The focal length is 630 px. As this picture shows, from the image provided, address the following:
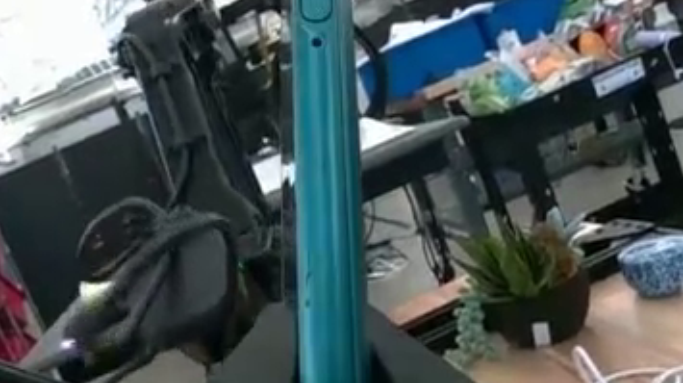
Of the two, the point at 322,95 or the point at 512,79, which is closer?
the point at 322,95

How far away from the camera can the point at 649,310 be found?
0.567 meters

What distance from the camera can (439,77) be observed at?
97.34 inches

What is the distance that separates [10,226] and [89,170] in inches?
19.91

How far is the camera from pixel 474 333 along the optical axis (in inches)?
23.13

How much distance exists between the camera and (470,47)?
2.499 meters

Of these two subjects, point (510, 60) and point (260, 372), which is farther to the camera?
point (510, 60)

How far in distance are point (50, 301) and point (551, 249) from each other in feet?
10.245

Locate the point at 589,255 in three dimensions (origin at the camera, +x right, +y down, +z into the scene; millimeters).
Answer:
(259, 68, 689)

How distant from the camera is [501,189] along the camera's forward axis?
244.6 cm

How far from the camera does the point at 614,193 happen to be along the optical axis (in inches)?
106.56

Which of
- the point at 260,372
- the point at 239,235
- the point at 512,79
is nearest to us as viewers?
the point at 260,372

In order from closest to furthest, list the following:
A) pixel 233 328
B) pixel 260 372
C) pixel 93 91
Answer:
pixel 260 372
pixel 233 328
pixel 93 91

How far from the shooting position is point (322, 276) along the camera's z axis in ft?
0.258

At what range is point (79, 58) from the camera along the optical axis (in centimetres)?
324.0

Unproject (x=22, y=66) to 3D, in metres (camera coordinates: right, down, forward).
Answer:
(-1.673, -0.659, 3.123)

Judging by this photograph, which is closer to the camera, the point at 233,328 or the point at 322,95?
the point at 322,95

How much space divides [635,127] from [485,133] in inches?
30.97

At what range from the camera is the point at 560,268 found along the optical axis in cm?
54.6

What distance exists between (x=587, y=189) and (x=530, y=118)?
62.9 cm

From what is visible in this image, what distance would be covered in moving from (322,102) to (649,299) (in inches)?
22.98

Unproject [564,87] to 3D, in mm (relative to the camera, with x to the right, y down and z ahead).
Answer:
(737, -344, 2212)

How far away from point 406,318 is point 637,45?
6.236 feet
